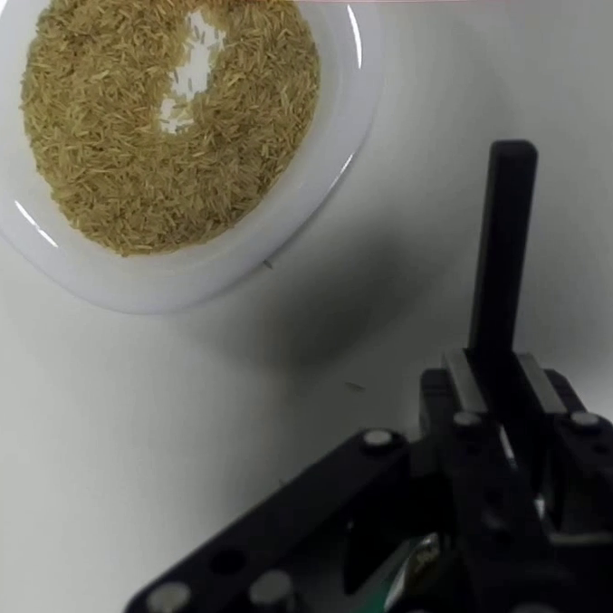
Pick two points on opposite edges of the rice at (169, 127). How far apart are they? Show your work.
Actual size ~ 15.0 cm
Edges: (25, 127), (308, 127)
Size in pixels = 308 - 25 = 283 px
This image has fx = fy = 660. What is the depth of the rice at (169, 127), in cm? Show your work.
Distance from the camera = focal length * actual size / size in pixels = 660 * 15.0 / 283 = 35.0 cm
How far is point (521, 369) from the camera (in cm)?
15.9
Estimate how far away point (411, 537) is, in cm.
12.2
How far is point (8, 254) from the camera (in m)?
0.362
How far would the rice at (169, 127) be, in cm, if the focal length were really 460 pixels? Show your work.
Distance from the camera = focal length * actual size / size in pixels = 460 * 15.0 / 283 = 24.4 cm
